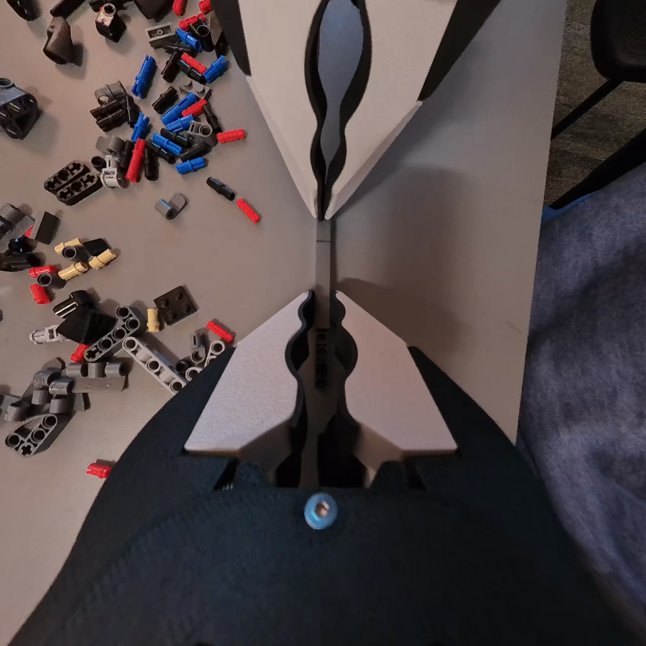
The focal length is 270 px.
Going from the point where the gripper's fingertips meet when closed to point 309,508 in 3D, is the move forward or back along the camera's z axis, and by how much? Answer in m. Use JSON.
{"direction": "back", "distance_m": 0.101}

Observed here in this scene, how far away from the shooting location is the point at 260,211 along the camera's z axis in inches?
6.15

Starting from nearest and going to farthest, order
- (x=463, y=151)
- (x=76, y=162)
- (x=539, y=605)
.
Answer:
(x=539, y=605) → (x=76, y=162) → (x=463, y=151)

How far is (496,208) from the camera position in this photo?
0.167 metres

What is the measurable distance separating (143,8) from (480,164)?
0.215 metres

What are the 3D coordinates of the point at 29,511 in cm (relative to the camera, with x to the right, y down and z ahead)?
(-14.5, 9.3, 13.4)

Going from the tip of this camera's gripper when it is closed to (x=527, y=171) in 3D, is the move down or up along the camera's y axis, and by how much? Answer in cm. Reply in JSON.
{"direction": "up", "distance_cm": 8.0}

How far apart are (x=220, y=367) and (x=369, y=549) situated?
6.2 centimetres

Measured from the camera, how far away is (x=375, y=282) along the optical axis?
158mm

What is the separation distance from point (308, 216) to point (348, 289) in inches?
1.91

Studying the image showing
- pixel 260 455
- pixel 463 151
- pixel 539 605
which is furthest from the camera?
pixel 463 151

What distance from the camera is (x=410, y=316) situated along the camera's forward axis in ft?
0.517

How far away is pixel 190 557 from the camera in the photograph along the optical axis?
4.4 cm

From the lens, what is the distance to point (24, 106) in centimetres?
14.3

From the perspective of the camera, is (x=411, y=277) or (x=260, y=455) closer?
(x=260, y=455)

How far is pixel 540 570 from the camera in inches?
1.77

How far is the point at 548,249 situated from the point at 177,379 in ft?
0.861

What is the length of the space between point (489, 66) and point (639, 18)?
3.71 inches

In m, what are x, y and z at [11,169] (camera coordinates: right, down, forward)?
(-0.169, -0.084, 0.147)

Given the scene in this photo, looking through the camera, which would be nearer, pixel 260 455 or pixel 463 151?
pixel 260 455

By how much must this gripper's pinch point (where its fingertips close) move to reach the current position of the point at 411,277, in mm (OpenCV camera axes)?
(52, -11, 8)

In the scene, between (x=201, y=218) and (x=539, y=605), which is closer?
(x=539, y=605)

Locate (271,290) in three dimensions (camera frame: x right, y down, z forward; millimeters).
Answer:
(-29, -18, 153)

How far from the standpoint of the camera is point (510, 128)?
172 mm

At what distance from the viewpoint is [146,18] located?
0.518ft

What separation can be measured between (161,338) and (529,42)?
0.974 ft

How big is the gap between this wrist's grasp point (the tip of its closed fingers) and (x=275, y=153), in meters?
0.089
